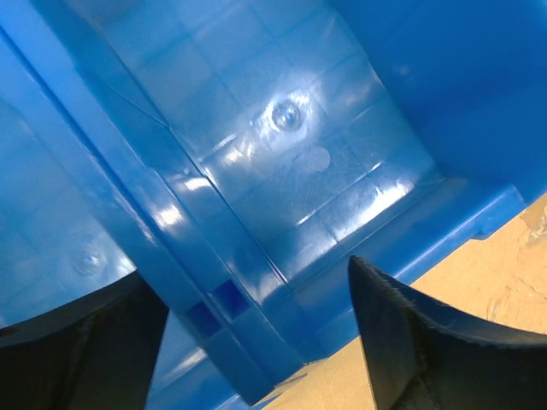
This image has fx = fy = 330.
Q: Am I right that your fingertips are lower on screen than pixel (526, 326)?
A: No.
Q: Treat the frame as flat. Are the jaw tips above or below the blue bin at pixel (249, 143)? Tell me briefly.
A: The jaw tips appear below the blue bin at pixel (249, 143) in the frame.
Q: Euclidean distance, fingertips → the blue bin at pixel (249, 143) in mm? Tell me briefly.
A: Distance from the fingertips to the blue bin: 88mm.
